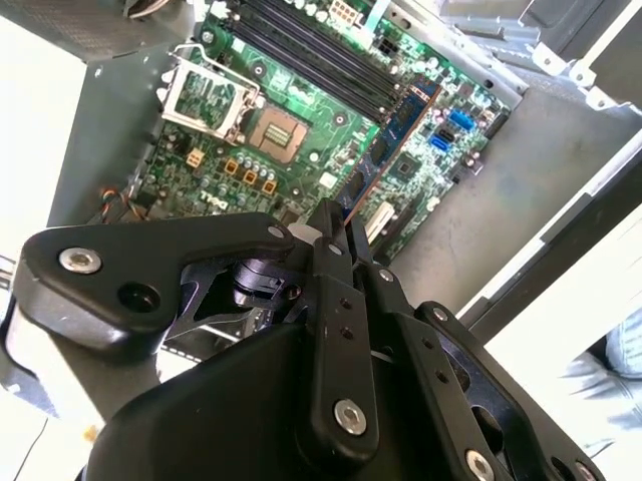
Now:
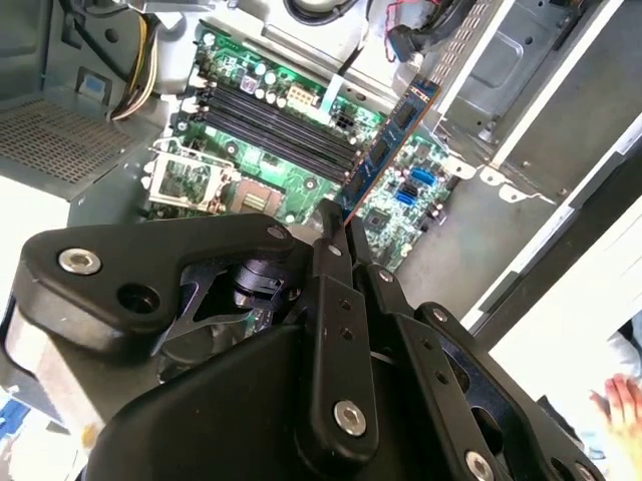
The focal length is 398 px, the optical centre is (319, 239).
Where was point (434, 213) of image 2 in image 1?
[469, 163]
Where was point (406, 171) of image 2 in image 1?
[446, 111]
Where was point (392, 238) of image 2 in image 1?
[420, 190]
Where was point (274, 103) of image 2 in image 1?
[313, 16]
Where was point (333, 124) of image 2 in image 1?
[374, 51]
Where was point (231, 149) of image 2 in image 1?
[258, 70]
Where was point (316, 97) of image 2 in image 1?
[360, 15]
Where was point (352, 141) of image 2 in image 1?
[393, 71]
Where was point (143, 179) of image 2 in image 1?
[159, 91]
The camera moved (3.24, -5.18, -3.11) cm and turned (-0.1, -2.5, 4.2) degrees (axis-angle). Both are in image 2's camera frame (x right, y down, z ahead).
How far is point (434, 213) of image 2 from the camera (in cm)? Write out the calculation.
Match in image 1: (469, 163)
Lens distortion: small
Corrected for the turn = (469, 163) rotated by (0.1, 2.5, -4.2) degrees = (483, 149)
Shift in y = 149 - 213 = -64 px
Pixels from centre = 149 - 239 = -90 px
Depth = (focal length * move down - pixels from centre * move ahead) / shift = (398 * (-5.18) - (-90) * (-3.11)) / (-64) = (-2061.64 - 279.9) / (-64) = -2341.54 / (-64) = 36.6 cm
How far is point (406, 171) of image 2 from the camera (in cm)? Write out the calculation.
Match in image 1: (446, 111)
Lens distortion: small
Corrected for the turn = (446, 111) rotated by (0.1, 2.5, -4.2) degrees = (456, 99)
Shift in y = 99 - 171 = -72 px
Pixels from centre = 99 - 239 = -140 px
Depth = (focal length * move down - pixels from centre * move ahead) / shift = (398 * (-5.18) - (-140) * (-3.11)) / (-72) = (-2061.64 - 435.4) / (-72) = -2497.04 / (-72) = 34.7 cm
